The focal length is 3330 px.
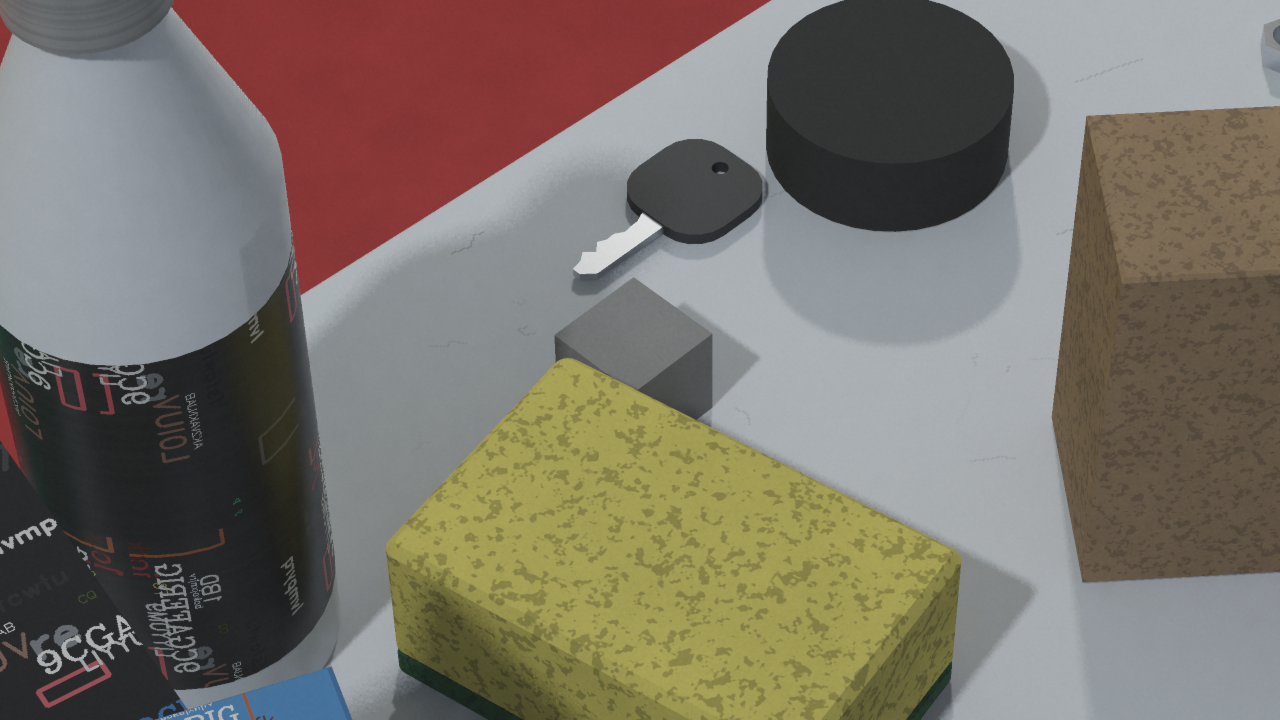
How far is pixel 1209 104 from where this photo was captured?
79.2 cm

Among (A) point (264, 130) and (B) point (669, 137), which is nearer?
(A) point (264, 130)

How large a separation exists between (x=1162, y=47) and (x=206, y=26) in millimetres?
1145

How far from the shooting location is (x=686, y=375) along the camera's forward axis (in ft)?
2.340

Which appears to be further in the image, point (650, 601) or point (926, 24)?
point (926, 24)

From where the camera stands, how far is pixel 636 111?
79.3 centimetres

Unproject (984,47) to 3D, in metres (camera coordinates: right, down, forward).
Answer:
(0.080, -0.073, 0.774)

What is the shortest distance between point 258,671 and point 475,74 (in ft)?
3.965

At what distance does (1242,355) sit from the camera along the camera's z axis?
0.644 m

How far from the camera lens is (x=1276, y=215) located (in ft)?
2.092

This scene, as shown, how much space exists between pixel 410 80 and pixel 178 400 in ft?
4.138

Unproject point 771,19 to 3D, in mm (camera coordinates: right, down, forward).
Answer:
(32, -83, 814)

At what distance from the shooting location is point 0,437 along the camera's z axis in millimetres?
1677

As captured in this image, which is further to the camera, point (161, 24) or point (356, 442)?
point (356, 442)

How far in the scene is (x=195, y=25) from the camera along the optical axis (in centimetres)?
188.3

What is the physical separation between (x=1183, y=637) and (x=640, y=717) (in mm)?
123

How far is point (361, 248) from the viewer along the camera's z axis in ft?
5.783
